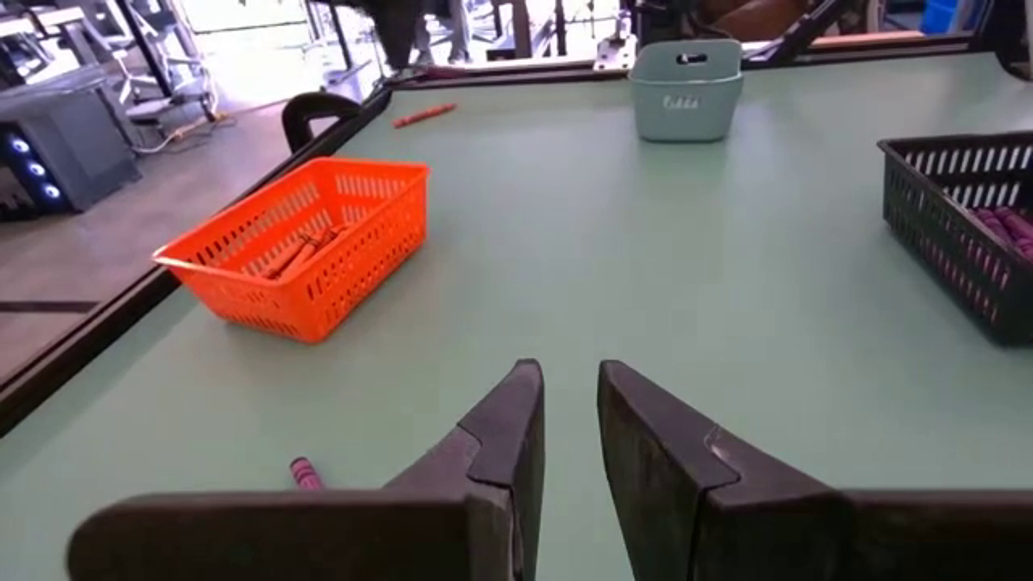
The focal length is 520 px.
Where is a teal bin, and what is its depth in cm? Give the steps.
Pixel: (686, 89)
Edge pixels: (631, 94), (742, 88)
Apparent size = √((742 - 631)² + (94 - 88)²) = 111 px
True size ≈ 10.5 cm
Depth = focal length · true size / apparent size = 520 · 10.5 / 111 = 49.2 cm
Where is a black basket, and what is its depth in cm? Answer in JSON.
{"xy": [966, 226], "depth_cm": 27.7}
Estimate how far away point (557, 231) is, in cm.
42.3
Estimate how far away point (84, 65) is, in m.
3.13
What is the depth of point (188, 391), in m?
0.32
